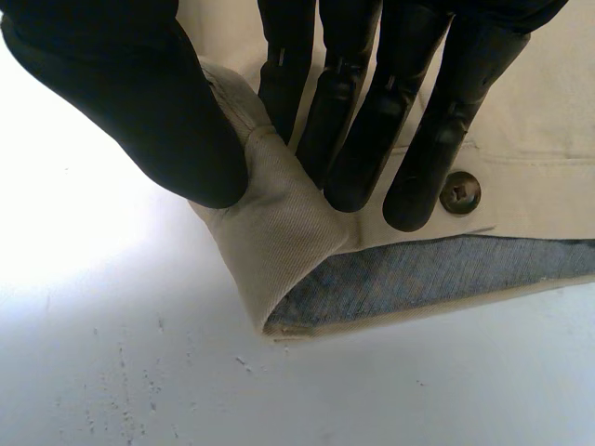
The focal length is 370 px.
> Compute the depth of pixel (230, 315) in camera coordinates. [metres]
0.134
> depth of pixel (400, 252)
[metres]
0.162
> At what distance from the camera does pixel (56, 241) appear (metres)?
0.129
> Depth estimate for pixel (218, 308), please. [metres]
0.134
> Which one is more in the foreground, pixel (172, 221) or pixel (450, 104)?
pixel (450, 104)
> How far is it from pixel (172, 221) over to pixel (400, 252) (metres)?
0.097
> Let me know the depth of pixel (125, 365). [metres]
0.122
